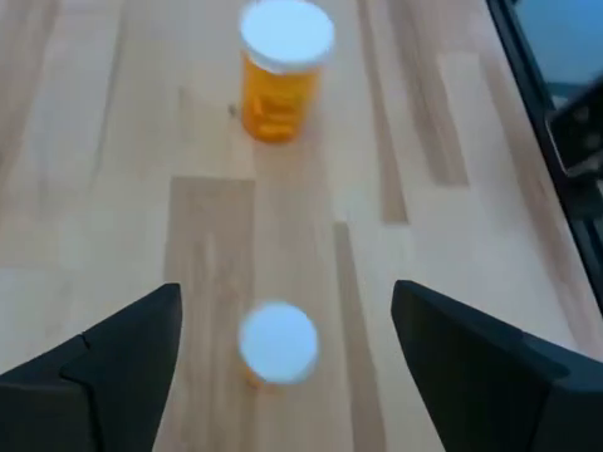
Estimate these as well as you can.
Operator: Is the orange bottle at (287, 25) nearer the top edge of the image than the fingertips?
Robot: Yes.
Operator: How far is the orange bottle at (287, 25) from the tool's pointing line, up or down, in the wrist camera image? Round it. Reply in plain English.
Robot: In end-effector coordinates, the vertical delta from the gripper's pointing axis to the orange bottle at (287, 25) is 8 cm up.
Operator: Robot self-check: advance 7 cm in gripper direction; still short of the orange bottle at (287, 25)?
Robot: Yes.
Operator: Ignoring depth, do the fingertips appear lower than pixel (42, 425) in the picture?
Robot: No.
